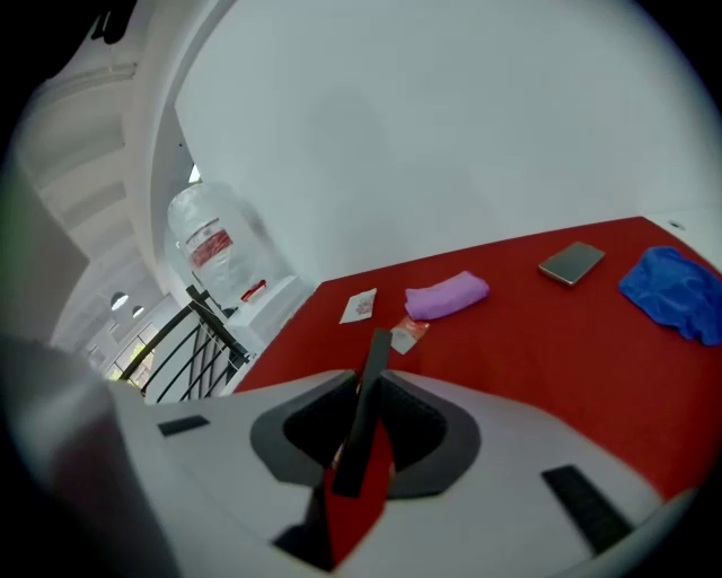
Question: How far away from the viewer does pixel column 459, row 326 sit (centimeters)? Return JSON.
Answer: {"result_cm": 24.7}

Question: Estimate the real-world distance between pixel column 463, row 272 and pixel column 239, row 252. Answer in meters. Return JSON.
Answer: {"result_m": 0.644}

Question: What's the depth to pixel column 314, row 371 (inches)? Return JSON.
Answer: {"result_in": 12.0}

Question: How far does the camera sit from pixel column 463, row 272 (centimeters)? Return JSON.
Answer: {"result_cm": 31.5}

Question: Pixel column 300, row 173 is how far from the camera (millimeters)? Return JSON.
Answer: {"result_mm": 457}

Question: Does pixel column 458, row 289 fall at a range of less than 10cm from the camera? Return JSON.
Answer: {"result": false}

